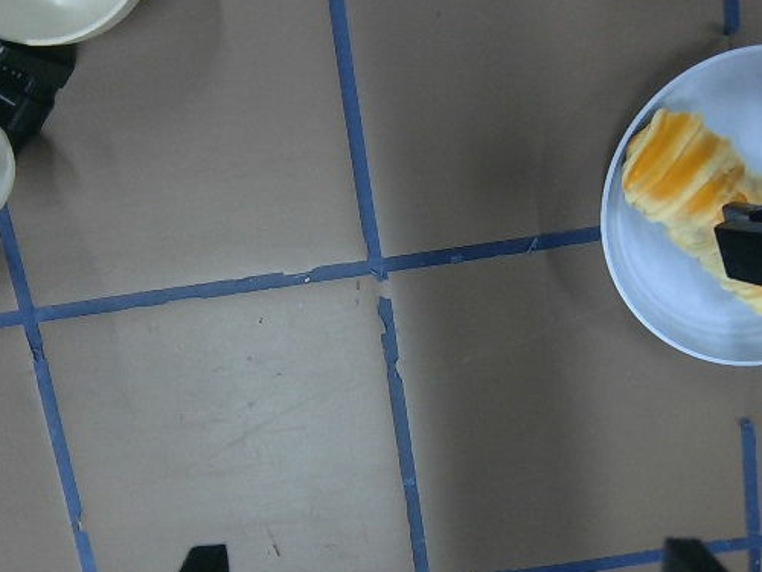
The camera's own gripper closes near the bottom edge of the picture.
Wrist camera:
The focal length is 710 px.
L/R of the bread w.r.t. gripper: Right
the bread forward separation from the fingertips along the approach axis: 27.5 centimeters
